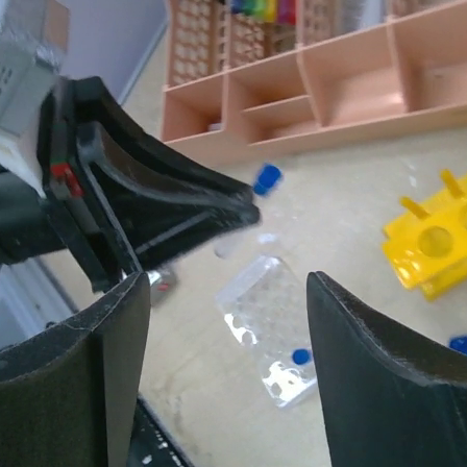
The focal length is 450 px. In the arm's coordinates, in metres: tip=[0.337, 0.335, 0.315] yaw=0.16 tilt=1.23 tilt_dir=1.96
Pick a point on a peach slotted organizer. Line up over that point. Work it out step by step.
Peach slotted organizer: pixel (280, 90)
Going straight down, the gripper lands at: (417, 325)
Gap right in the picture ≈ -0.102 m
Gap up in the picture ≈ 0.244 m
Picture right, in the arm's axes = (cos(yaw), sin(yaw)) = (cos(0.16), sin(0.16)) = (0.987, 0.159)
Picture up, in the arm's axes = (-sin(yaw), cos(yaw)) = (-0.159, 0.987)
Move = gap right × picture right + gap up × picture up = -0.102 × (0.987, 0.159) + 0.244 × (-0.159, 0.987) = (-0.139, 0.225) m
Target = tip + move = (0.337, 0.335) + (-0.139, 0.225) = (0.198, 0.560) m
Length of the move = √((-0.139)² + 0.225²) = 0.264 m
Lined up to begin with (within 0.02 m)? 0.264 ≥ 0.02, so no
